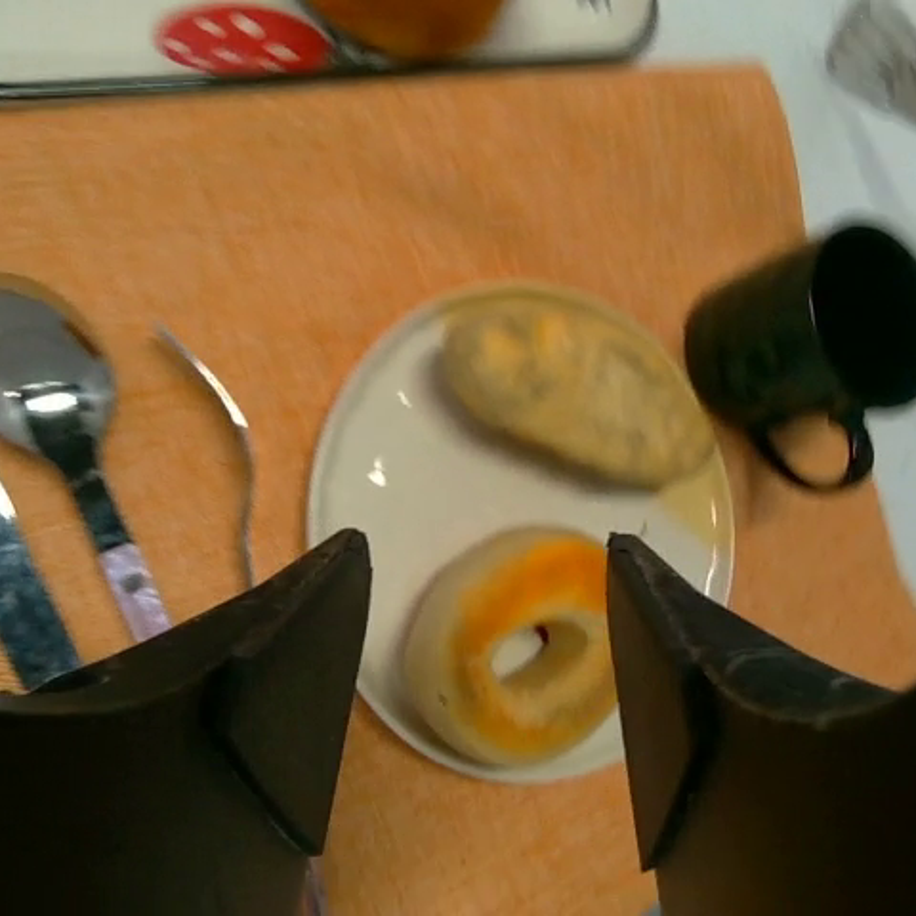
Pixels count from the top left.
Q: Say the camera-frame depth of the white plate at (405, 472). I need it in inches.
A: 11.5 in
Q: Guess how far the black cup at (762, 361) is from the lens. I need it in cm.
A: 34.2 cm
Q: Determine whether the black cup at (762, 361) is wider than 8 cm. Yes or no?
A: yes
